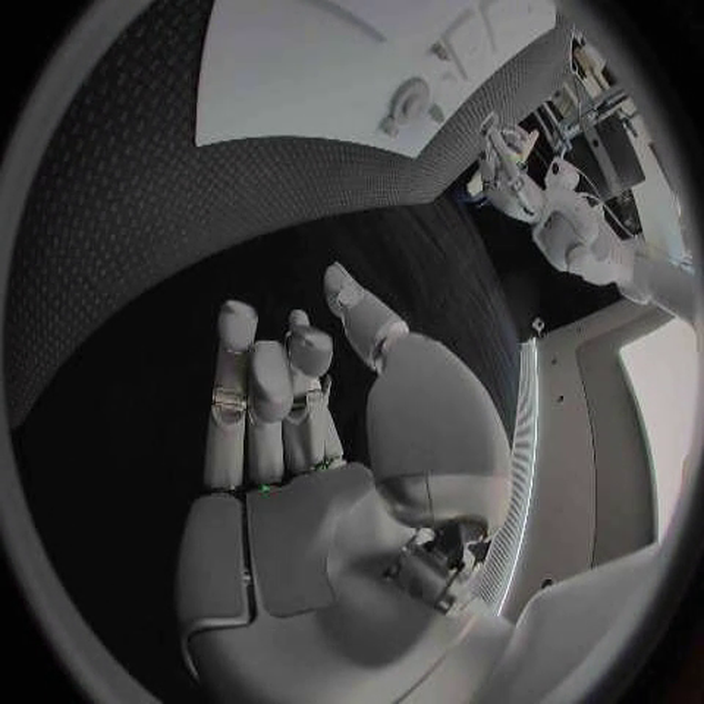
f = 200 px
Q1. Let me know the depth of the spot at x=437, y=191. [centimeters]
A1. Approx. 59.5 centimeters.

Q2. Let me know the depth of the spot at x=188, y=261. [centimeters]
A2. Approx. 19.5 centimeters.

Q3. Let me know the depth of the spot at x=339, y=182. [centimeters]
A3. Approx. 28.1 centimeters.

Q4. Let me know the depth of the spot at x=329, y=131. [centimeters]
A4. Approx. 17.4 centimeters.

